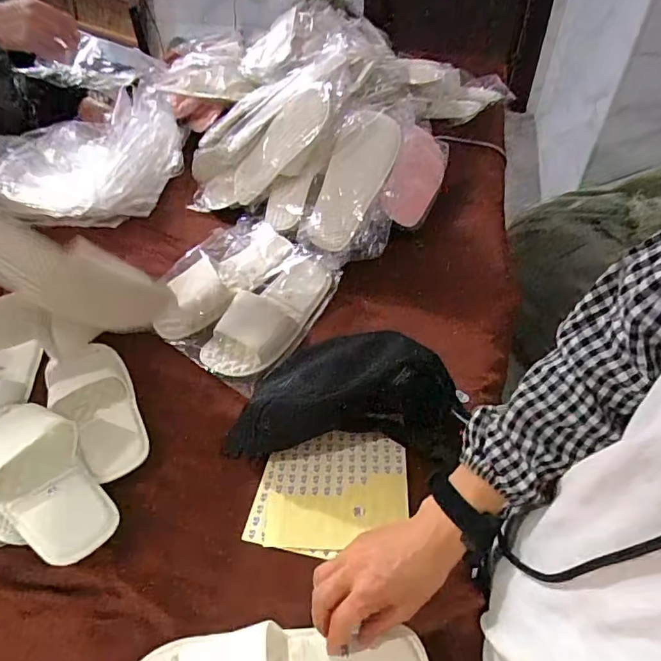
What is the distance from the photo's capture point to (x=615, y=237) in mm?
1382

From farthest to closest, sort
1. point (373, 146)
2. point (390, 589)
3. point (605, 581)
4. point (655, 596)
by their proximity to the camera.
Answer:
point (373, 146), point (390, 589), point (605, 581), point (655, 596)

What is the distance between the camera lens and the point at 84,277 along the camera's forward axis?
578 mm

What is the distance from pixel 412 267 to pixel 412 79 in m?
0.448

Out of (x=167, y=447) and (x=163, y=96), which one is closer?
(x=167, y=447)

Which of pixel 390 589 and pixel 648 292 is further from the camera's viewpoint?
pixel 390 589

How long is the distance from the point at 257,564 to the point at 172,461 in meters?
0.161

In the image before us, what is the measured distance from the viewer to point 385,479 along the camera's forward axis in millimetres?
579

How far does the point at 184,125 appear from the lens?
3.695 feet

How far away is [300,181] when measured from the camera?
0.810m

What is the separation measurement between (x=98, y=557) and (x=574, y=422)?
49.7cm

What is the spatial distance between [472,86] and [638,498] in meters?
1.124

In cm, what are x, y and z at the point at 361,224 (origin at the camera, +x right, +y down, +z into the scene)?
(4.8, -16.4, 76.1)

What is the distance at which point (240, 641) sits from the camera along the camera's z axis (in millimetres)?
464

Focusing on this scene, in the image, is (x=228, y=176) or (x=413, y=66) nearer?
(x=228, y=176)

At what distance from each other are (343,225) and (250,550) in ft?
1.571

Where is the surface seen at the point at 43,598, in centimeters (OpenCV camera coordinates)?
(-29.6, 27.7, 51.2)

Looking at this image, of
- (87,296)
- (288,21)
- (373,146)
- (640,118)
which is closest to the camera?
(87,296)

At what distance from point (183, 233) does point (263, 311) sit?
333 millimetres

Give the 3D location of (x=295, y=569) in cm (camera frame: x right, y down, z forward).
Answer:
(-3.7, 25.1, 52.3)

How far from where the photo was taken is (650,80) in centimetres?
133.8

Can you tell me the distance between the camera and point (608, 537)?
0.295 meters

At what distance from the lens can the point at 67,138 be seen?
1.051 meters
